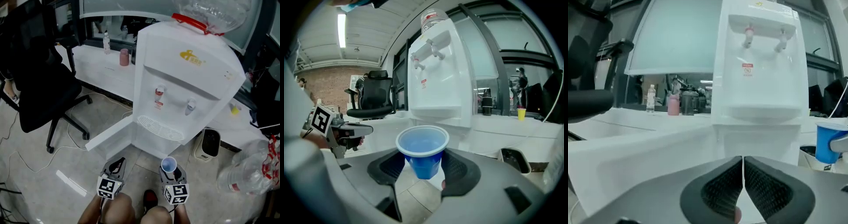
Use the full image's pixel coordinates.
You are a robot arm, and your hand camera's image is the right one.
<question>How far does the cup seen at <828, 141> sit from the dispenser seen at <758, 77>?</question>
<answer>About 24.2 cm.</answer>
<question>Quick one: depth of the spot at <787, 144>?</question>
<answer>About 28.6 cm.</answer>
<question>Which sits further from the lens, the dispenser seen at <758, 77> or the cup seen at <828, 141>?</question>
<answer>The dispenser.</answer>
